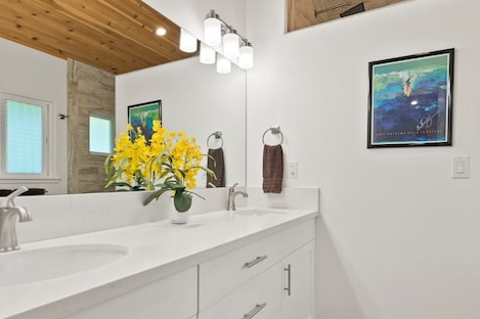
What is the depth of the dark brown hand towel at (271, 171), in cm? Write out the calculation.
Edge pixels: (273, 144), (273, 193)
Real size ≈ 33.3 cm
Apparent size = 193 − 144 = 49 px
Focal length ≈ 310 px
Distance from the camera = focal length × real size / apparent size = 310 × 33.3 / 49 = 210.7 cm
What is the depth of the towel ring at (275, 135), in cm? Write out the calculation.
Edge pixels: (261, 136), (283, 136)
Real size ≈ 15.6 cm
Apparent size = 283 − 261 = 22 px
Distance from the camera = focal length × real size / apparent size = 310 × 15.6 / 22 = 219.8 cm
